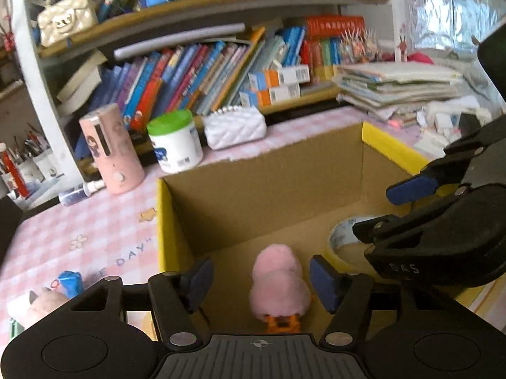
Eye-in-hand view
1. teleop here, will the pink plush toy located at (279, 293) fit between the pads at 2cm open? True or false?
False
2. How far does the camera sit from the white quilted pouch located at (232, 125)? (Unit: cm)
52.6cm
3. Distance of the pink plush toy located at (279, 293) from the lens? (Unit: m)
0.206m
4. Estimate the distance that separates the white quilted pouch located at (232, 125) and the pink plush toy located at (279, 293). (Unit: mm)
397mm
